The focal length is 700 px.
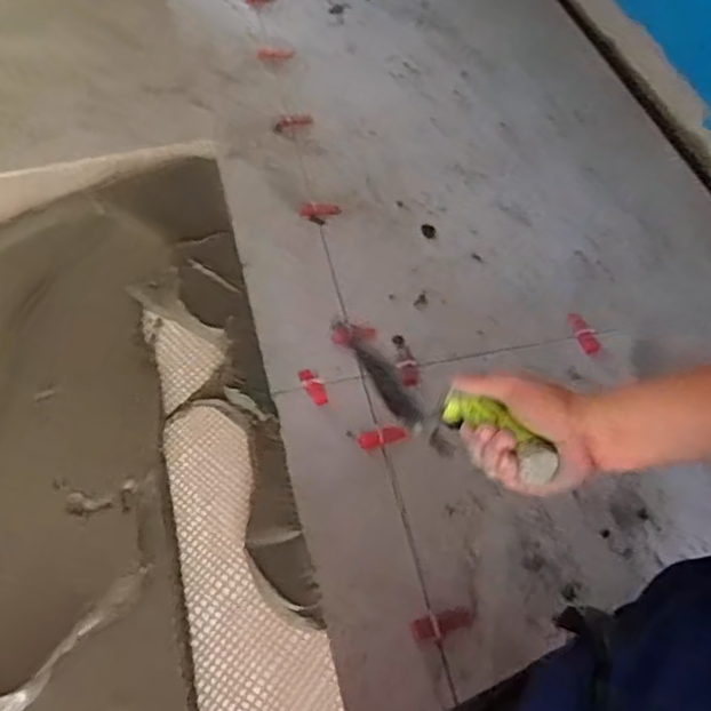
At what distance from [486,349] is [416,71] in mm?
785

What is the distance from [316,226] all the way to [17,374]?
67.2 centimetres

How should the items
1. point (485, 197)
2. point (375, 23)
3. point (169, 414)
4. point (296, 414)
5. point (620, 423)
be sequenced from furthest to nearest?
point (375, 23), point (485, 197), point (296, 414), point (169, 414), point (620, 423)

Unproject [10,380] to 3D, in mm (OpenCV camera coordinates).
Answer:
(-353, 25, 717)

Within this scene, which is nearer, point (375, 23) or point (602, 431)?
point (602, 431)

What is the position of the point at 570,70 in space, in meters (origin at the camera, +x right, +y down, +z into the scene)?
(0.488, -0.646, 1.587)

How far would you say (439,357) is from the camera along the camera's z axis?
1104 mm

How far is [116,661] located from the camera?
19.63 inches

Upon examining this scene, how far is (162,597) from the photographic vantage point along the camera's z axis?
1.742 ft

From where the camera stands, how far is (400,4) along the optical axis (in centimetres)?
174.8

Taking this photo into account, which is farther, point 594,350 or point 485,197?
point 485,197

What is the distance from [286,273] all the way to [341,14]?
900 mm

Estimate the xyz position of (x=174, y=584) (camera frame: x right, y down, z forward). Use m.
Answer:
(-0.139, 0.176, 0.538)

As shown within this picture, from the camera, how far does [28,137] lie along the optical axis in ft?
4.978

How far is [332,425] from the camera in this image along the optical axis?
1.023 metres

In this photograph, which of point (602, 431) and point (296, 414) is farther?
point (296, 414)

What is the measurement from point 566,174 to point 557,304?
36.2 cm

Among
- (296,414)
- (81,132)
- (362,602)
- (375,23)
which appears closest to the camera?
(362,602)

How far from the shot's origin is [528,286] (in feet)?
3.954

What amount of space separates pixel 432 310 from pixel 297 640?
29.08 inches

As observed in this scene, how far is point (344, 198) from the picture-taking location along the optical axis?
1349 mm

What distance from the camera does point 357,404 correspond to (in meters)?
1.044

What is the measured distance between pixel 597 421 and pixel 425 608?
445mm
